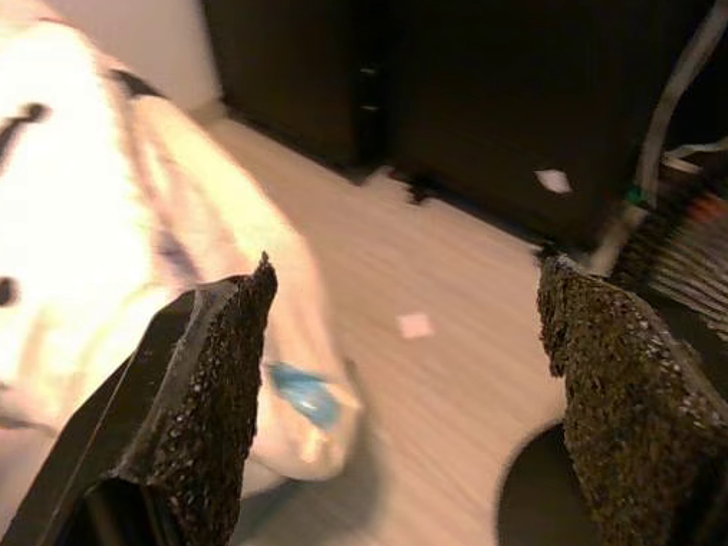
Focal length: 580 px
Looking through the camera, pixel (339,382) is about 51.2 centimetres away.
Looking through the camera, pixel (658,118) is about 85.4 centimetres away.
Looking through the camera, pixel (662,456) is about 7.1 centimetres away.
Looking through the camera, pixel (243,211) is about 50.1 centimetres away.
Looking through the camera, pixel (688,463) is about 6.7 centimetres away.
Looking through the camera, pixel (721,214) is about 43.5 centimetres away.
